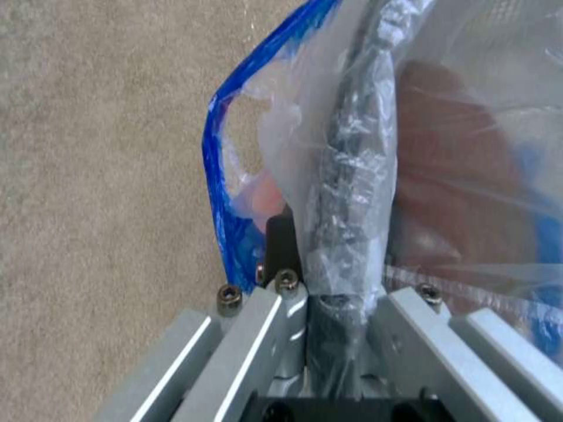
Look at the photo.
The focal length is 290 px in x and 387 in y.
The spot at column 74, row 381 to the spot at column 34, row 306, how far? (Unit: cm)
7.7
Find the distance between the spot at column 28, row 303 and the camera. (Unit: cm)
31.5
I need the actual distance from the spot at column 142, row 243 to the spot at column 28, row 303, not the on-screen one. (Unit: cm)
12.5
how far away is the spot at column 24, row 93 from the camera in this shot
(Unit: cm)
33.2
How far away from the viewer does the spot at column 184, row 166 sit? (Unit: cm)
37.6
